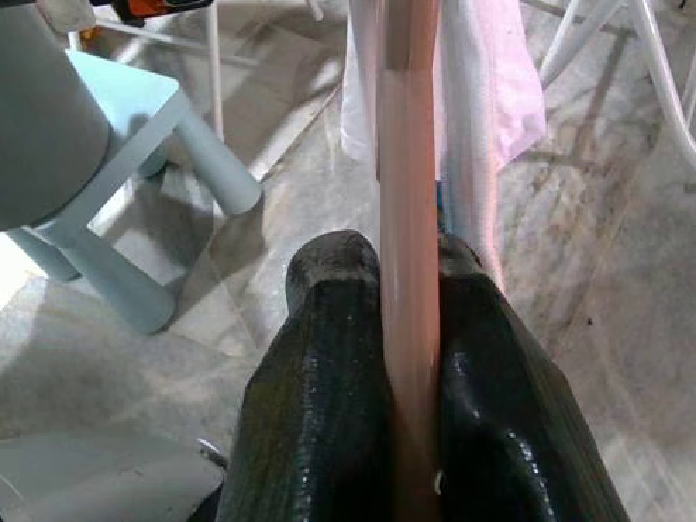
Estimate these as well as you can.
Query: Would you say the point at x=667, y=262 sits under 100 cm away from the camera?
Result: yes
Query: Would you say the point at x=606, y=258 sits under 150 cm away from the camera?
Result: yes
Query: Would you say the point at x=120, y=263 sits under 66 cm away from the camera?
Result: no
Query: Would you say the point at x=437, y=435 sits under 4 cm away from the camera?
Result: no
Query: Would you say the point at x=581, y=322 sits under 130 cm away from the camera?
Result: yes
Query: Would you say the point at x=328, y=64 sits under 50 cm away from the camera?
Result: no
